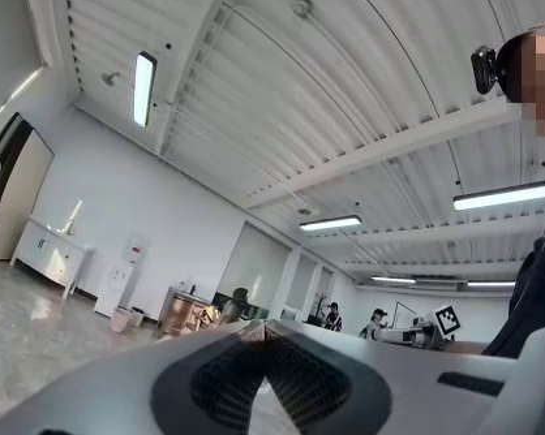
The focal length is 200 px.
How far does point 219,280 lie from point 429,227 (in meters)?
3.98

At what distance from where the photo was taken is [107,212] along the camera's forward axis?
273.4 centimetres

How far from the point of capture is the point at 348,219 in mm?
2902

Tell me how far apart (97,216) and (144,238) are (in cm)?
93.9

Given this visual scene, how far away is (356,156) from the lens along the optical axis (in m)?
2.11

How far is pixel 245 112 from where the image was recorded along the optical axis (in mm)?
2169

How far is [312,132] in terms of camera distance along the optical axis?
2.15 meters

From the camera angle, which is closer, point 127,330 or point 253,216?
point 127,330

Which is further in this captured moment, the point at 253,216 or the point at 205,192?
the point at 253,216

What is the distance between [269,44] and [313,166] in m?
1.59

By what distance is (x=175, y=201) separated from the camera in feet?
11.29

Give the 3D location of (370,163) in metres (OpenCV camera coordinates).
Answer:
(1.088, -0.604, 2.039)

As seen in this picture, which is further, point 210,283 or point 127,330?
point 210,283

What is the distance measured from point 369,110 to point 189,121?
230.5 cm

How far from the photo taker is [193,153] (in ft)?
10.73

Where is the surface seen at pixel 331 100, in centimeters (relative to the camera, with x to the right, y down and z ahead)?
(57.6, -112.9, 173.0)

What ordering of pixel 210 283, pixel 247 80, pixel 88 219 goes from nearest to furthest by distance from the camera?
pixel 247 80 < pixel 88 219 < pixel 210 283

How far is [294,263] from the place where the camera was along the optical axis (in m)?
4.94

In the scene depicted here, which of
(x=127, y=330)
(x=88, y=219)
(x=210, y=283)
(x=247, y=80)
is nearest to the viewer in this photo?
(x=247, y=80)

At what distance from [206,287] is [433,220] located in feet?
13.65

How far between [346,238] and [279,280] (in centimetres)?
189.3

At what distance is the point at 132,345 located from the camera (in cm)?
182.8

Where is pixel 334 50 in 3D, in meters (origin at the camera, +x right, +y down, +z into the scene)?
(0.506, -1.349, 1.294)
